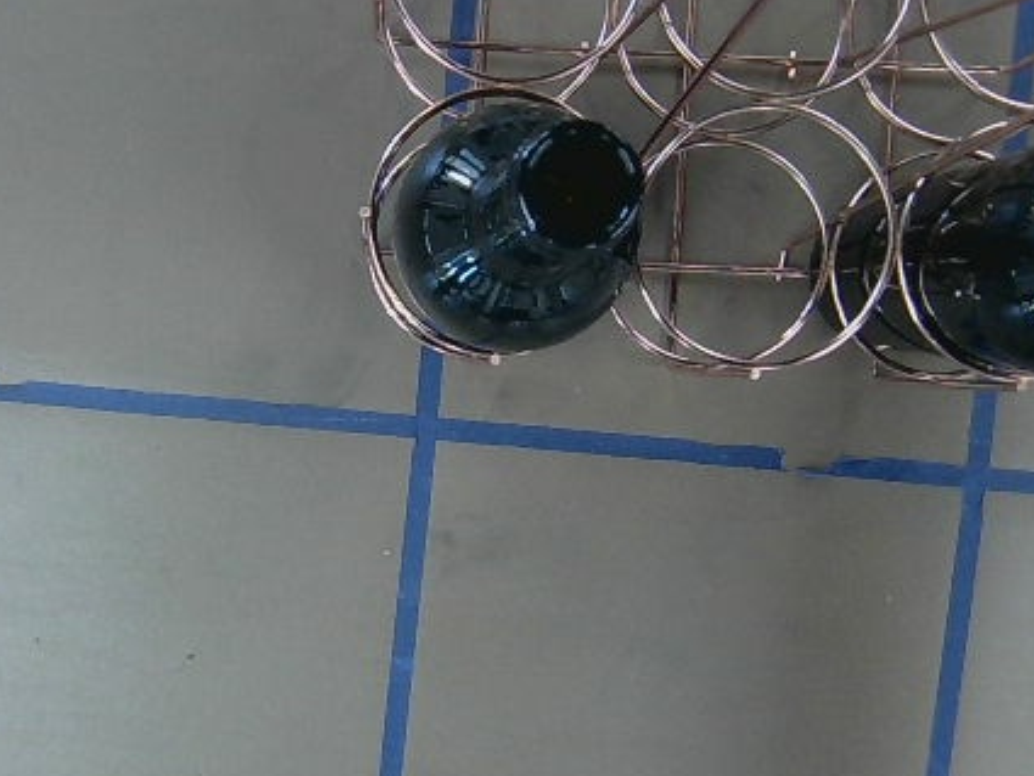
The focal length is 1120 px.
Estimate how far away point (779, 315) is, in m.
0.480
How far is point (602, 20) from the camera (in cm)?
47.5
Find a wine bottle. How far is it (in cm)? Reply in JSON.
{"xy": [517, 205], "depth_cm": 23.0}
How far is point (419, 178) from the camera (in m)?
0.326
